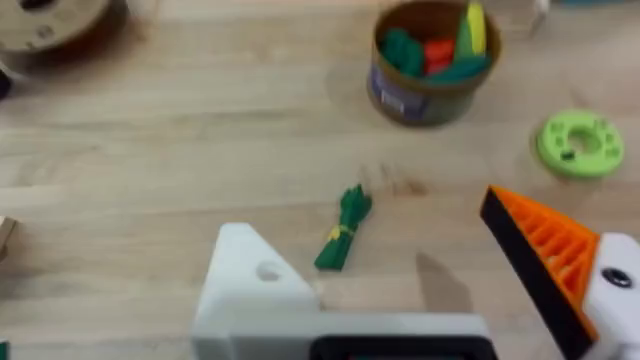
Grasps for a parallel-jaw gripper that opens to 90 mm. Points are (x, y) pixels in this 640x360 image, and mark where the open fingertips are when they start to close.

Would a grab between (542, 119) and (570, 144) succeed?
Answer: Yes

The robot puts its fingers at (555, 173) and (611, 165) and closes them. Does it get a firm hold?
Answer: No

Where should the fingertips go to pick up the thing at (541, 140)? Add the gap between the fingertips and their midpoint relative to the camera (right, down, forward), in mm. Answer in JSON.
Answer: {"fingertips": [[539, 123], [581, 186]], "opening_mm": 90, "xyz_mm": [290, -36, 435]}

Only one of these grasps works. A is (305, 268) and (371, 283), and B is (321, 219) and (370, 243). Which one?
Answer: B

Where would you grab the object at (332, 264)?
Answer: [[327, 222], [364, 239]]

